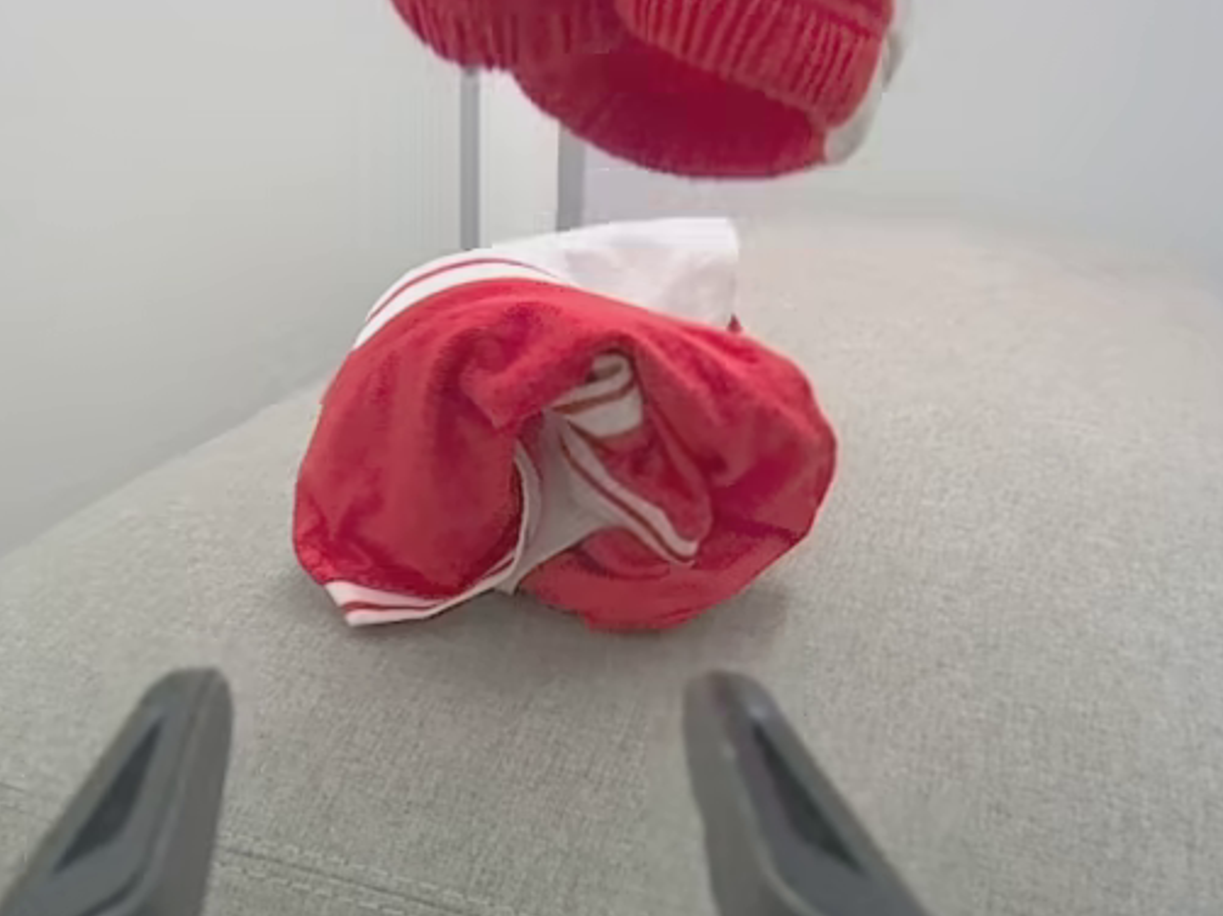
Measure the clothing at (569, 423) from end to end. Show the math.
Real size ≈ 14.2 cm
Opposite edges: (317, 423), (824, 423)
Size in pixels = 824 - 317 = 507 px
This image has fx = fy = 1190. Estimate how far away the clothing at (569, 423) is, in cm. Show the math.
Depth = focal length × real size / size in pixels = 1190 × 14.2 / 507 = 33.3 cm
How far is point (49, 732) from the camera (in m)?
0.349
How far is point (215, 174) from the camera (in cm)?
96.2
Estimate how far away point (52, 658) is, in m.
0.372
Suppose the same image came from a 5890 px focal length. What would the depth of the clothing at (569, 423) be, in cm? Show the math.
Depth = focal length × real size / size in pixels = 5890 × 14.2 / 507 = 165.0 cm
